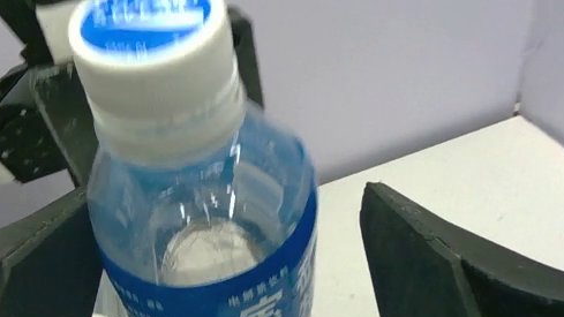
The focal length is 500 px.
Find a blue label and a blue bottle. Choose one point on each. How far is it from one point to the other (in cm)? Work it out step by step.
Blue label: pixel (156, 10), depth: about 9.4 cm
Blue bottle: pixel (203, 180), depth: about 10.9 cm
Difference across the image: about 3.4 cm
Depth difference = 10.9 - 9.4 = 1.5 cm
Total distance = sqrt(difference across the image^2 + depth difference^2) = sqrt(3.4^2 + 1.5^2) = 3.7 cm
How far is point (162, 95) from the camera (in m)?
0.090
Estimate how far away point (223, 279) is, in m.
0.109
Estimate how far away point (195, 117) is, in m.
0.096
